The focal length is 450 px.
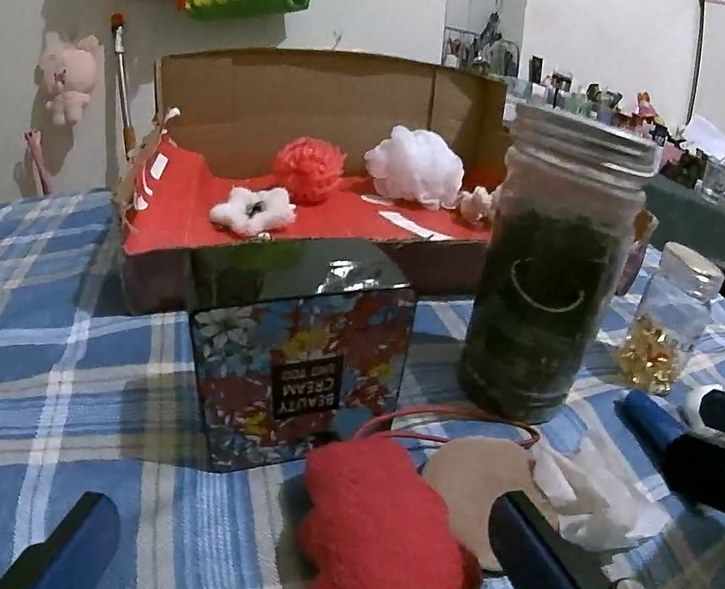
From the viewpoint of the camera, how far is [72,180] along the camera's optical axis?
1133mm

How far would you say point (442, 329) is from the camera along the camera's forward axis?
238 millimetres

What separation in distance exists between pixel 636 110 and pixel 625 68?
0.19 metres

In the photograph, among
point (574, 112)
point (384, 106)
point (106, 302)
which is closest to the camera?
point (106, 302)

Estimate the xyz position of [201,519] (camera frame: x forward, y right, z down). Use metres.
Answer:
(0.121, -0.050, 0.070)

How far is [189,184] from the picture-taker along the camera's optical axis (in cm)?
34.1

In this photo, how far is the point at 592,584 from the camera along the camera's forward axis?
0.213 feet

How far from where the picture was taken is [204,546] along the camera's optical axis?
0.372 ft

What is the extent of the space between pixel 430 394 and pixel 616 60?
6.116 ft

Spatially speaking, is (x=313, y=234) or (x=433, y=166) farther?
(x=433, y=166)

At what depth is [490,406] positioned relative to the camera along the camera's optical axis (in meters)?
0.19

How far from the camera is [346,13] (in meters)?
1.15

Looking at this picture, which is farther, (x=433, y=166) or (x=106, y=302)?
(x=433, y=166)

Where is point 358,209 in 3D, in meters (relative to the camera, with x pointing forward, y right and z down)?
(0.384, -0.002, -0.074)

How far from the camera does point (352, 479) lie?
117mm

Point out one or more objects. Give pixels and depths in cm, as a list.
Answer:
- white star flower (251,211): 33.7 cm
- white pompom (416,163): 39.5 cm
- red plush heart (383,562): 9.3 cm
- open cardboard box (332,86): 43.0 cm
- floral tin (302,372): 13.4 cm
- red pompom (310,167): 36.4 cm

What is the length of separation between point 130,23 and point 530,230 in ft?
4.30

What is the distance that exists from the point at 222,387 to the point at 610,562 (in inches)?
5.86
